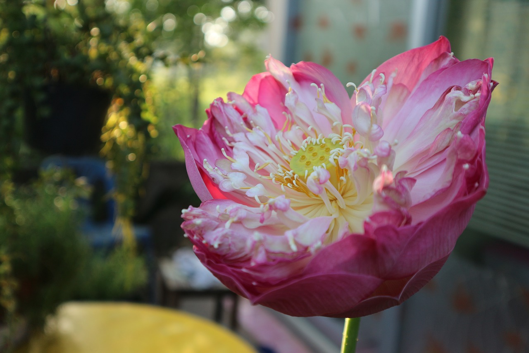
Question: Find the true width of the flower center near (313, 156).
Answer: 0.028m

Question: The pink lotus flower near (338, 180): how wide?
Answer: 0.155m

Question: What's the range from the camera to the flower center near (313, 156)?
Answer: 0.383m

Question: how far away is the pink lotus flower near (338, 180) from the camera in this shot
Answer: 0.383m

